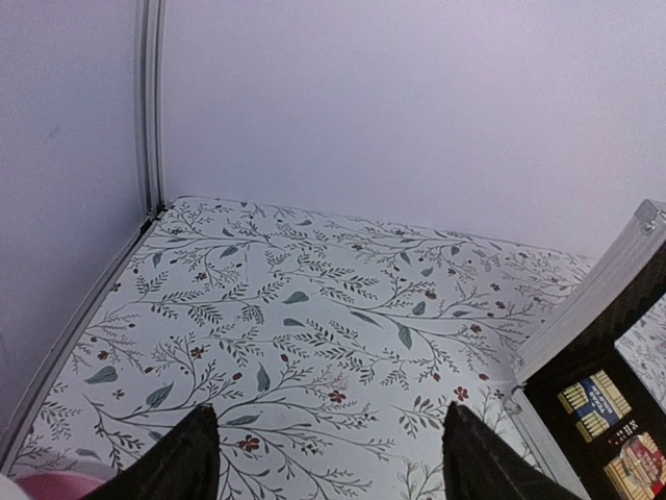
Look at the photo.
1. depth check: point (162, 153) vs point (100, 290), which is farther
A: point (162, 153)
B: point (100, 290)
A
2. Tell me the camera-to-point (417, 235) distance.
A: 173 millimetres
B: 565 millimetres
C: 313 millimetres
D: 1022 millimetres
B
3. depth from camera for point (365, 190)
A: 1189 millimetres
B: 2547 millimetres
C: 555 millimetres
C
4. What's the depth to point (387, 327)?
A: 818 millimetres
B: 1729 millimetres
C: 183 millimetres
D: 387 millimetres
D
